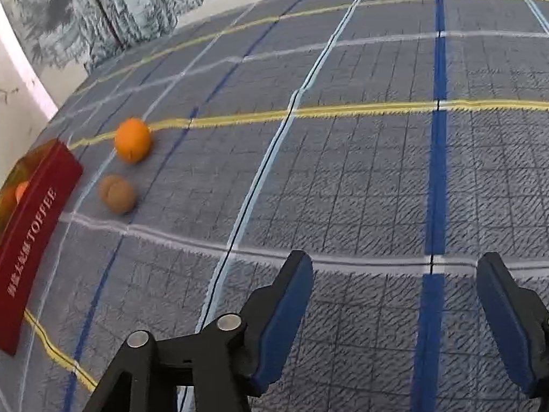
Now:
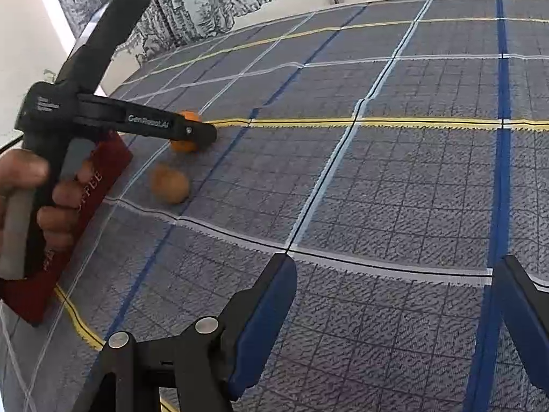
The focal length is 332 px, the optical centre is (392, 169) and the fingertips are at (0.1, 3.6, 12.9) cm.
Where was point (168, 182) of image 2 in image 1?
[116, 192]
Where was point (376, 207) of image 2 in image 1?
[312, 200]
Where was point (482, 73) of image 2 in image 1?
[418, 54]
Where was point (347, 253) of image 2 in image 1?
[285, 249]
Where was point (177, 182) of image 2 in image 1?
[125, 191]
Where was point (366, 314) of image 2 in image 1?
[308, 311]
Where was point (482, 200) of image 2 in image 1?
[417, 184]
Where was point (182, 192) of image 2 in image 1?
[129, 201]
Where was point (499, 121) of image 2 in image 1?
[434, 103]
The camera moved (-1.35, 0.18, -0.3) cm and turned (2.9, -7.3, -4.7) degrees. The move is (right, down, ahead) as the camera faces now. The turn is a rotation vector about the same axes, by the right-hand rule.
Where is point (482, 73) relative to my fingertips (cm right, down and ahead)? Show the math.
Same point in image 1: (418, 54)
Lens distortion: too large to triangulate
Depth ≈ 26.0 cm
Right of the camera ≈ 7.5 cm
Down from the camera ≈ -8.0 cm
Offset = (right, down, depth) - fingertips = (7.5, -8.0, 26.0) - (0.1, 3.6, 12.9) = (7.4, -11.6, 13.1) cm
Would closing now pinch that exact spot? no
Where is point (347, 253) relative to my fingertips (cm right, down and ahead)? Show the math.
Same point in image 1: (285, 249)
Lens distortion: too large to triangulate
Depth ≈ 15.8 cm
Right of the camera = (x - centre x) * depth / focal length = (347 - 392) * 15.8 / 332 = -2.1 cm
Down from the camera = (y - centre y) * depth / focal length = (253 - 169) * 15.8 / 332 = 4.0 cm
Offset = (right, down, depth) - fingertips = (-2.1, 4.0, 15.8) - (0.1, 3.6, 12.9) = (-2.2, 0.4, 2.9) cm
Would closing now pinch that exact spot? no
